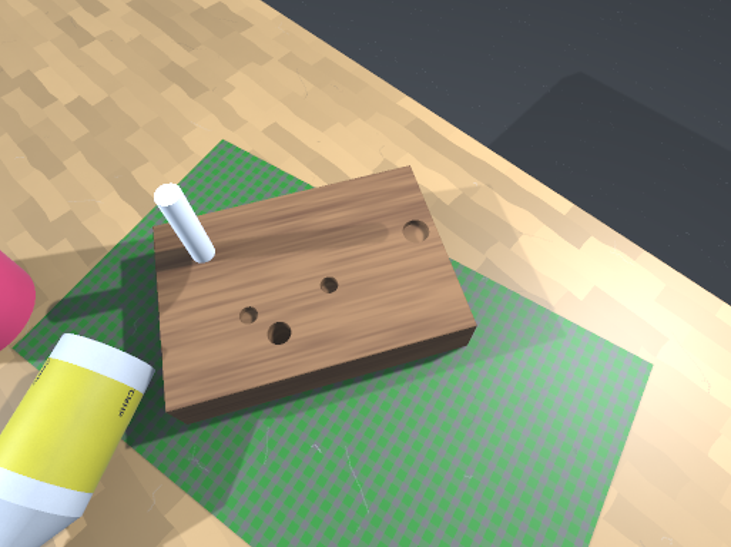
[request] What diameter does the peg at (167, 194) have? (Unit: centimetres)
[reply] roughly 1.5 cm
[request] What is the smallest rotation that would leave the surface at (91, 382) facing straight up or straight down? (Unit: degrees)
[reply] roughly 30 degrees
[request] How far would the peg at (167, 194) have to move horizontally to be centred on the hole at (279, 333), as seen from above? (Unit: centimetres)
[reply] roughly 7.8 cm
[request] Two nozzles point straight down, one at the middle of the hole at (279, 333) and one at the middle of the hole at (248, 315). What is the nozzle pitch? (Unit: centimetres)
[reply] roughly 2.3 cm
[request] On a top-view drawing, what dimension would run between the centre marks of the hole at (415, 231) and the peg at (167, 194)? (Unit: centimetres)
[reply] roughly 14.0 cm
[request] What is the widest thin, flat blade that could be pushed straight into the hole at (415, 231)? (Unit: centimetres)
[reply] roughly 1.8 cm
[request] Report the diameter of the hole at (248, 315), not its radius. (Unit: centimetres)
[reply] roughly 1.1 cm
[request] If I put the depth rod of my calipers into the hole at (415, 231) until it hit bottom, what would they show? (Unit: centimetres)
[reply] roughly 0.5 cm
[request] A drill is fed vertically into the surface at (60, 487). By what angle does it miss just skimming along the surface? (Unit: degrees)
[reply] roughly 36 degrees
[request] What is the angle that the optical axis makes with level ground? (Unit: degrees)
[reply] roughly 64 degrees
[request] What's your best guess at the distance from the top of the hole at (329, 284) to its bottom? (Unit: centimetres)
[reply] roughly 0.9 cm
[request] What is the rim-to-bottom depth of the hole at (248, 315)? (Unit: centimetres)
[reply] roughly 0.6 cm
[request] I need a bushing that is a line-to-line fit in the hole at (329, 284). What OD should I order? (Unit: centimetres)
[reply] roughly 1.1 cm
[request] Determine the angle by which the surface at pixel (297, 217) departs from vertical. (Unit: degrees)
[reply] roughly 90 degrees
